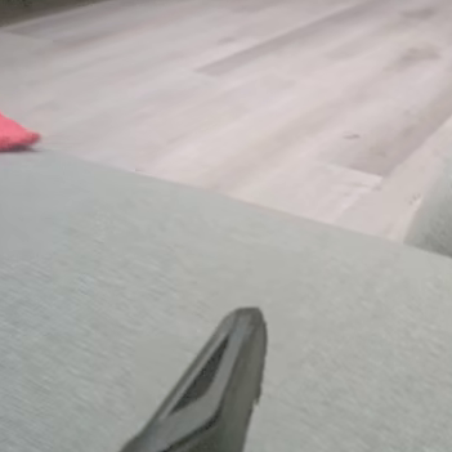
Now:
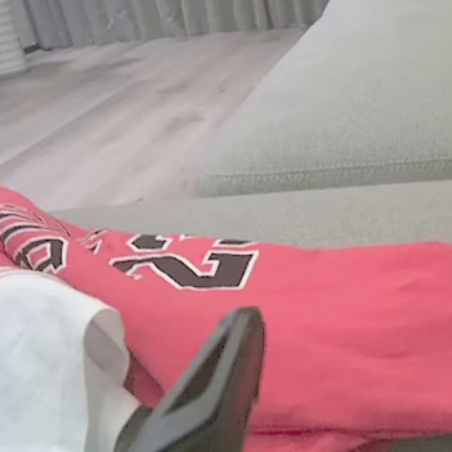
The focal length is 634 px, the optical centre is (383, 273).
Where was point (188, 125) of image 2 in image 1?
[424, 60]
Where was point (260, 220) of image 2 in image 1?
out of view
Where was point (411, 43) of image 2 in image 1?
out of view
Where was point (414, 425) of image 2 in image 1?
out of view
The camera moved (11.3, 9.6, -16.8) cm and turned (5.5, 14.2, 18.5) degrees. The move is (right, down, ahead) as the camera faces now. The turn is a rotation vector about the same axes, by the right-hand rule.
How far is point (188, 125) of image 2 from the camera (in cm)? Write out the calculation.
Match in image 1: (424, 60)
Lens distortion: small
Without the rotation = (424, 60) rotated by (-5.5, -14.2, -18.5) degrees = (208, 144)
Parallax in x = 208 − 188 = 20 px
Pixels from centre = 208 − 383 = -175 px
Depth = (focal length × move right − pixels from centre × move ahead) ÷ parallax = (634 × 11.3 − (-175) × (-16.8)) ÷ 20 = (7164.2 − 2940) ÷ 20 = 4224.2 ÷ 20 = 211.2 cm
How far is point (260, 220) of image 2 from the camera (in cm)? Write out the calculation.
Match in image 1: out of view, so can't triangulate
Estimated depth ≈ 42.0 cm
